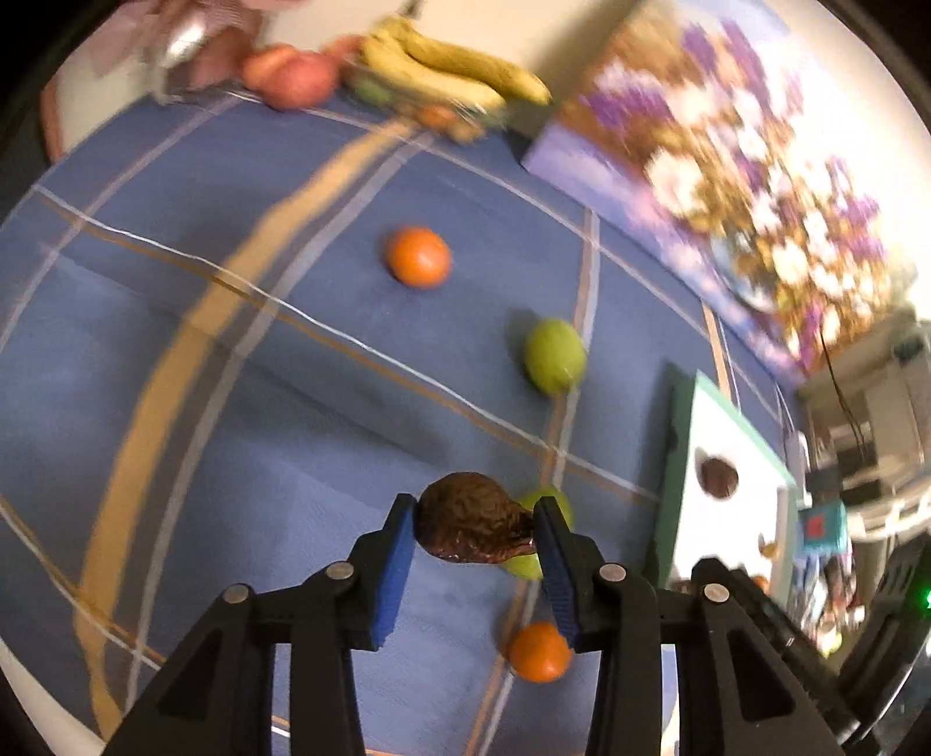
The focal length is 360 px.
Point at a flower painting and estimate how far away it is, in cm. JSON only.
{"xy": [645, 143], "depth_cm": 27.0}
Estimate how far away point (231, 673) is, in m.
0.041
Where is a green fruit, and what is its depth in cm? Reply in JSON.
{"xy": [554, 350], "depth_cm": 21.4}
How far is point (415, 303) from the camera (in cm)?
21.9
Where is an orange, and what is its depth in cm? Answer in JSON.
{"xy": [538, 655], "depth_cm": 15.6}
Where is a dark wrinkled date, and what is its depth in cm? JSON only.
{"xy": [466, 518], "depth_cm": 10.8}
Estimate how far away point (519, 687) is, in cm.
16.8
